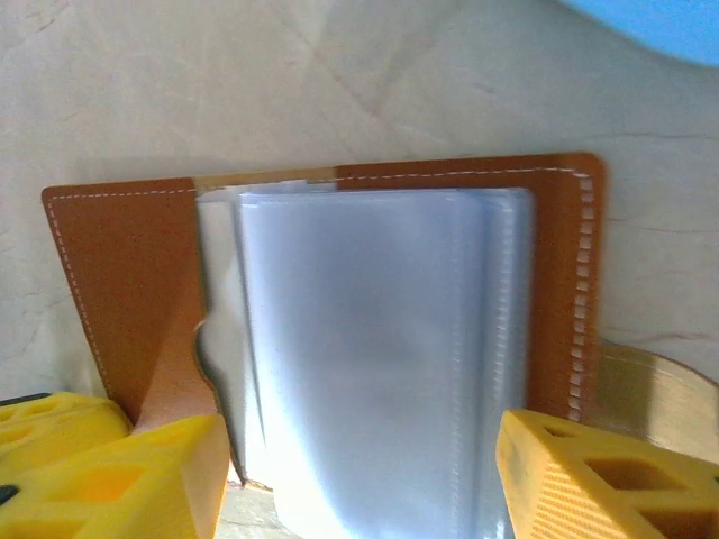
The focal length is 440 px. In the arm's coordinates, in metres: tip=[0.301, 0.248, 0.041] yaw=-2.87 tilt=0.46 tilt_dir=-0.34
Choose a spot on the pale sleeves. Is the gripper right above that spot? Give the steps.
Pale sleeves: at (371, 337)
Spot straight below the gripper: (375, 416)
Gap right in the picture ≈ -0.001 m
Gap up in the picture ≈ 0.020 m
Picture right, in the arm's axes = (cos(yaw), sin(yaw)) = (cos(-2.87), sin(-2.87)) = (-0.963, -0.268)
Picture up, in the arm's axes = (-sin(yaw), cos(yaw)) = (0.268, -0.963)
Move = gap right × picture right + gap up × picture up = -0.001 × (-0.963, -0.268) + 0.020 × (0.268, -0.963) = (0.006, -0.019) m
Goal = tip + move = (0.301, 0.248) + (0.006, -0.019) = (0.307, 0.229) m
Length of the move = √(0.006² + (-0.019)²) = 0.01992 m
Lined up (within 0.02 m)? 0.01992 < 0.02, so yes
